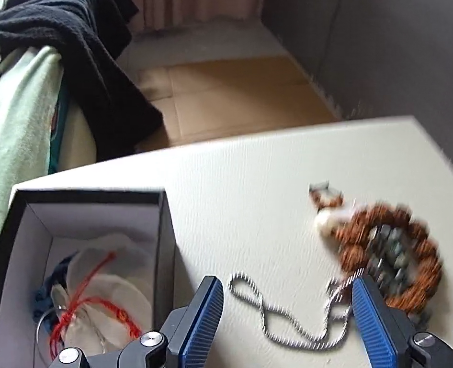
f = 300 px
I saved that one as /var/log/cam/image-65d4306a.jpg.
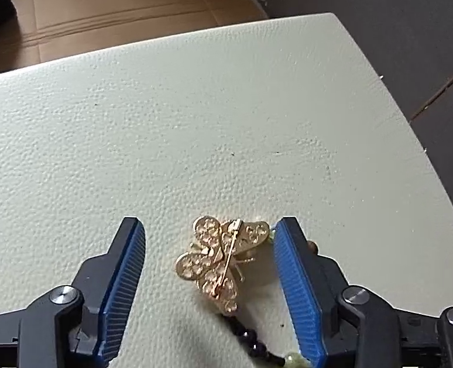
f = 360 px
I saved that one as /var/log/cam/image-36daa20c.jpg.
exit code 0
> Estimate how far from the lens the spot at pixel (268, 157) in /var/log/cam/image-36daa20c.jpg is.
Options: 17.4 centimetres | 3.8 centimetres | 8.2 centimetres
17.4 centimetres
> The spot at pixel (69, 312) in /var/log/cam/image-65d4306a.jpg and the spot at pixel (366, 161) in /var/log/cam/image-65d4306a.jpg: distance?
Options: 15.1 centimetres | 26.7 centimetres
26.7 centimetres
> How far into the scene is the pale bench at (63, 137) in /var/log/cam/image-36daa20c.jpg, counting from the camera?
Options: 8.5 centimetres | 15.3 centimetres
15.3 centimetres
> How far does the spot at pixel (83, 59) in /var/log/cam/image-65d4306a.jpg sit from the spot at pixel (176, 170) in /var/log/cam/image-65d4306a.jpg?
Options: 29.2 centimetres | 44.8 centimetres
44.8 centimetres
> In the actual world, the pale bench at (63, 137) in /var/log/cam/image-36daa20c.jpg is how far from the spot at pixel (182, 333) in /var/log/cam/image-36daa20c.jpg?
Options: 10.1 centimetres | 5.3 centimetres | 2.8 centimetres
10.1 centimetres
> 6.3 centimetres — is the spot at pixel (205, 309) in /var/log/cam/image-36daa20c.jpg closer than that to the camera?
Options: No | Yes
No
